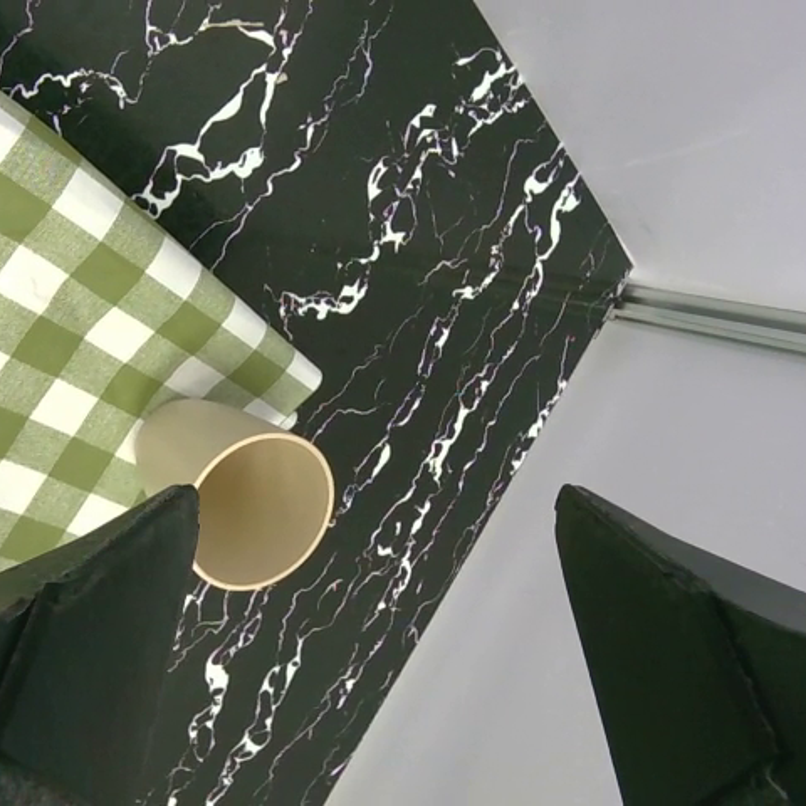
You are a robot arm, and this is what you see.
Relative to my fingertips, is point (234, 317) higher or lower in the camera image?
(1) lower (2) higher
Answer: (2) higher
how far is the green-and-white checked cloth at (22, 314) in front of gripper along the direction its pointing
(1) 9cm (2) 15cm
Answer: (2) 15cm
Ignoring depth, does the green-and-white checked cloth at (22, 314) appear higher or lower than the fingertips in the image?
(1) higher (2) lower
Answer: (1) higher
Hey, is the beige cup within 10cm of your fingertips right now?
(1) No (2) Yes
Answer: (1) No
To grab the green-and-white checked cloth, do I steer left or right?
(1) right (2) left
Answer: (2) left
